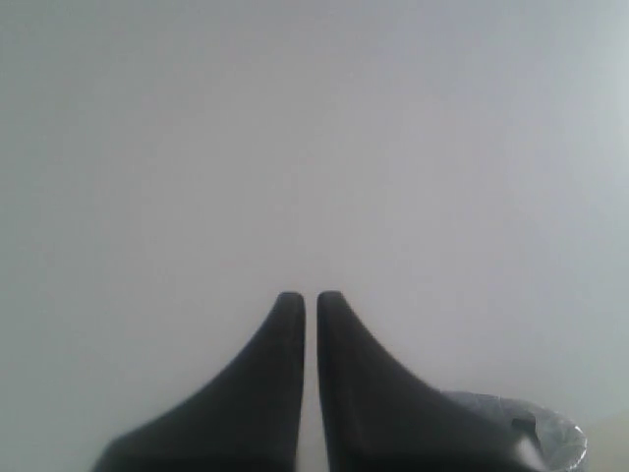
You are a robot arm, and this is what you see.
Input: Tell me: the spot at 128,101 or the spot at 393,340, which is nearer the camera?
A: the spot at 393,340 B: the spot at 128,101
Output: B
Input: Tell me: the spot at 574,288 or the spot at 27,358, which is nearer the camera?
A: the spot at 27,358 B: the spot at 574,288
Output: A
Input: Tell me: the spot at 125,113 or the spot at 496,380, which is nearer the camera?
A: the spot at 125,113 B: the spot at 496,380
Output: A
